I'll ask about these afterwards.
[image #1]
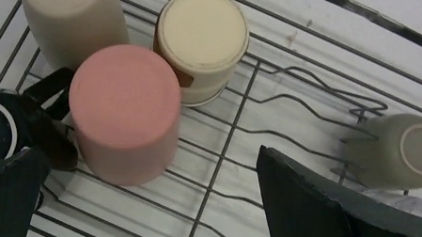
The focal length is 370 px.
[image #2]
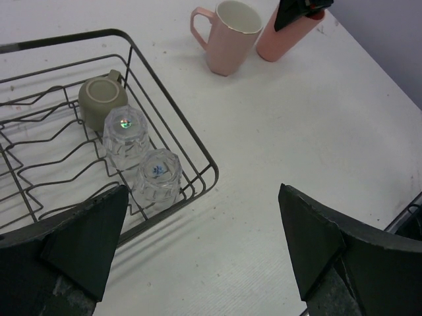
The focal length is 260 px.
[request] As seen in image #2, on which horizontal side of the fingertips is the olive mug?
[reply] left
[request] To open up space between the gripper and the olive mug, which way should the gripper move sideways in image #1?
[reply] left
